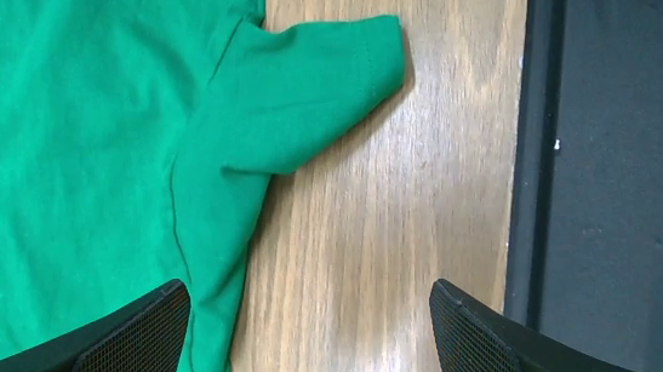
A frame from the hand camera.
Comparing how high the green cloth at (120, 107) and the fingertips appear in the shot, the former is higher.
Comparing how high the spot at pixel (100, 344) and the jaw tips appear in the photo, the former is lower.
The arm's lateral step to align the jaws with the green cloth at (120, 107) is 10.8 cm left.
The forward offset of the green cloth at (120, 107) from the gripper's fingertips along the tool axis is 14.0 cm.
